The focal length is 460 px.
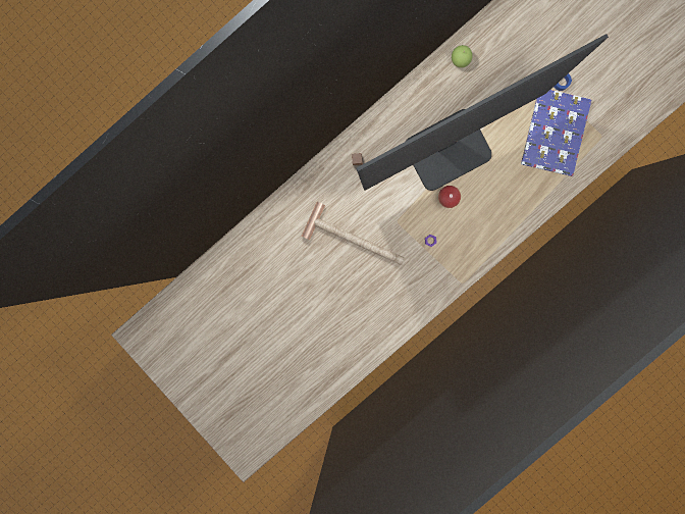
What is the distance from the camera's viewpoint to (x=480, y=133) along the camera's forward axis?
1294 mm

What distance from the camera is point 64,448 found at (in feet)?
7.995

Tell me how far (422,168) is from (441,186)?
0.076 meters

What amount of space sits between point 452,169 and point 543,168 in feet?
0.873

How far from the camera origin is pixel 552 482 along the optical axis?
2223 millimetres

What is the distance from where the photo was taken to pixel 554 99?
1.271 m

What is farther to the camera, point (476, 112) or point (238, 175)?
point (238, 175)

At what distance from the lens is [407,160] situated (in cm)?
106.7

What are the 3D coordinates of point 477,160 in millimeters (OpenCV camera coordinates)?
(394, -281, 1298)

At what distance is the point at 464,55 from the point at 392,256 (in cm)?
59.6

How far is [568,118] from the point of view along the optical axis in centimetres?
126.9

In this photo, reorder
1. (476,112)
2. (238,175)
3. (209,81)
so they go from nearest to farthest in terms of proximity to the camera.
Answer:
(476,112), (209,81), (238,175)

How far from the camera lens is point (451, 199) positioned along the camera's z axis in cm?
126.1

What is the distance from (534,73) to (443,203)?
0.479 meters

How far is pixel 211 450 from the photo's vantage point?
93.35 inches

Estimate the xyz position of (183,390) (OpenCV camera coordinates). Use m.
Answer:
(-0.466, 0.395, 1.409)

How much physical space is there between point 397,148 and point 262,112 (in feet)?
1.805

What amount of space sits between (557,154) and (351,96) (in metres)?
0.784

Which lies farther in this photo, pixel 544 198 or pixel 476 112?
pixel 544 198

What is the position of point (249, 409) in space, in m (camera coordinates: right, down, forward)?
(-0.274, 0.453, 1.394)

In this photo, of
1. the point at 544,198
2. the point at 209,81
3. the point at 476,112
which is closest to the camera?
the point at 476,112

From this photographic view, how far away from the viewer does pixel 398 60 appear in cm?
173.5
